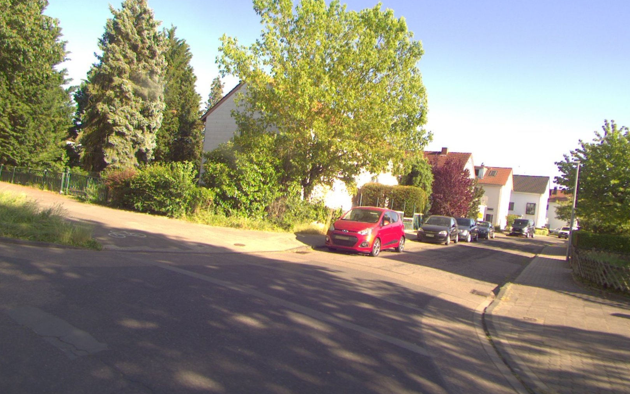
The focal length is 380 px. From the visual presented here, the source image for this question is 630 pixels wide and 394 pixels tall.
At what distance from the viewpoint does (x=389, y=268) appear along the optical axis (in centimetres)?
998

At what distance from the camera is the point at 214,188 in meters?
15.2

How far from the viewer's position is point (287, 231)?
14608 millimetres

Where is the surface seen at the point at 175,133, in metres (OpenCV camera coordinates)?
(-13.94, -6.12, 38.61)

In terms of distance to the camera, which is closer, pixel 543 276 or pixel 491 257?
pixel 543 276

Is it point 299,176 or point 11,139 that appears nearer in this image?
point 299,176

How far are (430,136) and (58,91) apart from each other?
2280 centimetres

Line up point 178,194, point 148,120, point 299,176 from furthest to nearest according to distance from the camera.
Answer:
1. point 148,120
2. point 299,176
3. point 178,194

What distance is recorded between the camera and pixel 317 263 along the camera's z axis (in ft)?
31.1

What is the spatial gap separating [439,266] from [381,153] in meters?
4.99

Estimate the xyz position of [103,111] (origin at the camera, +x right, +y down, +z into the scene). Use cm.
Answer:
(-1561, -604, 2872)

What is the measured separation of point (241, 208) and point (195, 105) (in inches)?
1177

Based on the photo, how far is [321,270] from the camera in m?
8.46

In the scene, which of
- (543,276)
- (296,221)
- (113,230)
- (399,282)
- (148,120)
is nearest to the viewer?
(399,282)

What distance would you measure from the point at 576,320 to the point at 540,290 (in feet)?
9.17

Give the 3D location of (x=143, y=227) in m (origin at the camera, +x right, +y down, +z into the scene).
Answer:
(-4.98, 0.85, 11.23)

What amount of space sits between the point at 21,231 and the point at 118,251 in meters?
1.94

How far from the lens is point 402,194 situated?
26.3 metres

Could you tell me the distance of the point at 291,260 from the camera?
379 inches

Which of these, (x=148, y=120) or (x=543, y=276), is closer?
(x=543, y=276)

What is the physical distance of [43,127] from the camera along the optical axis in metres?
23.2

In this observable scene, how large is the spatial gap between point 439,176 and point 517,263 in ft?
57.5

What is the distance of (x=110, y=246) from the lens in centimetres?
842
